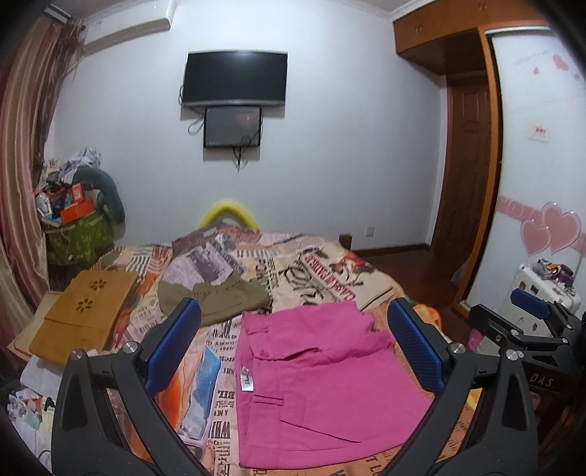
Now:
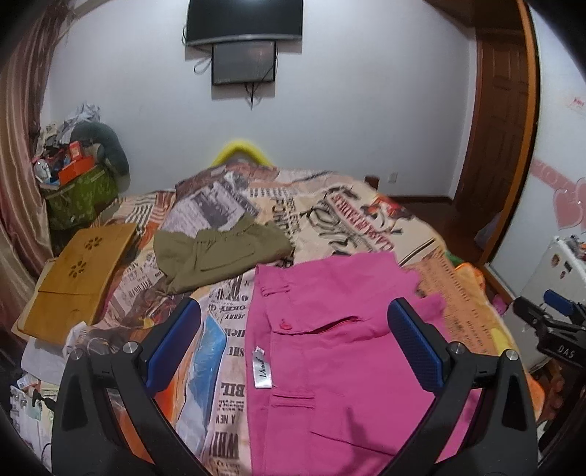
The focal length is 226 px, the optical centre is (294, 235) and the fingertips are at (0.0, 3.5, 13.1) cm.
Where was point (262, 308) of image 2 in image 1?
[247, 342]
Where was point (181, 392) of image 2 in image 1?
[186, 400]
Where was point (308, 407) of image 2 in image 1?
[278, 404]
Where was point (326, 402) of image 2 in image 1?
[292, 402]
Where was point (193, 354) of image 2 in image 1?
[196, 373]
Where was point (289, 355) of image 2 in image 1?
[266, 372]
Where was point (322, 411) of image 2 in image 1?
[289, 408]
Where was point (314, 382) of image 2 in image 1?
[283, 389]
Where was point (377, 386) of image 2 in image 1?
[331, 394]
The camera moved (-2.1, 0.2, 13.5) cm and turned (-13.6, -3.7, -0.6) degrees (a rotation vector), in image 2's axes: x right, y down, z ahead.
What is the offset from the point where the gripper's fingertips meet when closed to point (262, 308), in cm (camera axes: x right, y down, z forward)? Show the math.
Match in image 1: (247, 342)
Lens distortion: too large to triangulate
Estimated depth: about 34.0 cm
Right of the camera: about -4.9 cm
Down from the camera: about 11.4 cm
Offset = (right, down, depth) - fingertips = (-4.9, 11.4, 34.0) - (0.0, 3.5, 13.1) = (-4.9, 7.9, 20.9) cm
Is that point where the fingertips would close? no
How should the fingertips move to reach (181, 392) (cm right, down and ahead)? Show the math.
Match in image 1: (186, 400)
Lens distortion: too large to triangulate
Estimated depth: about 20.7 cm
Right of the camera: about -14.2 cm
Down from the camera: about 19.8 cm
Offset = (right, down, depth) - fingertips = (-14.2, 19.8, 20.7) - (0.0, 3.5, 13.1) = (-14.2, 16.3, 7.6) cm
Is that point where the fingertips would close? no
